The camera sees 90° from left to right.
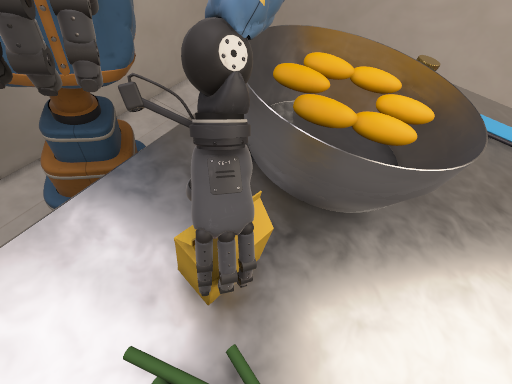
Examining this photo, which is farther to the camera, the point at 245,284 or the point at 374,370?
the point at 374,370

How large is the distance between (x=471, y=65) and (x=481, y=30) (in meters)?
0.251

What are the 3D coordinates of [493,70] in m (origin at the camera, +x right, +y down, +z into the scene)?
(1.914, -0.979, 2.074)

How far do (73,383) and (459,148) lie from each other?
2.579ft

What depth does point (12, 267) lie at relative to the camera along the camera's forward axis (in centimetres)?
38.5

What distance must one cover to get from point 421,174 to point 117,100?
192.5 cm

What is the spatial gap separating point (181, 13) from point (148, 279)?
6.856 feet

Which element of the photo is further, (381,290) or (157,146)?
(157,146)

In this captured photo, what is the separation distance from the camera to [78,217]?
1.482ft

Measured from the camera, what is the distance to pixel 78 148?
0.772 meters

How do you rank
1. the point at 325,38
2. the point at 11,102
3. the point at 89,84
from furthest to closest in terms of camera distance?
the point at 11,102 → the point at 325,38 → the point at 89,84

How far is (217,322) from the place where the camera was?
391mm

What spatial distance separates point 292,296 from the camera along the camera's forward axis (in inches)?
17.18

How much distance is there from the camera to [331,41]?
73.2 centimetres

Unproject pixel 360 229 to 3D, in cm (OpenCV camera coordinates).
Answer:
(22.4, 8.0, 55.2)

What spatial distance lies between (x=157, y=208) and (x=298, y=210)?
11.27 inches

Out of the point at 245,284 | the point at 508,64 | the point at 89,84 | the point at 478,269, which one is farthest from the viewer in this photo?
the point at 508,64

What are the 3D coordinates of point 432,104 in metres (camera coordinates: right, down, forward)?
(0.459, -0.227, 0.669)

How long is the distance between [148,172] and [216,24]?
14.96 inches

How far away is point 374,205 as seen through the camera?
1.643 ft

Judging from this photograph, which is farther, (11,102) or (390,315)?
(11,102)

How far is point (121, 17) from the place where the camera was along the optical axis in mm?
541

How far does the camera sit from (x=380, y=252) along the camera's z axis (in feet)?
1.723
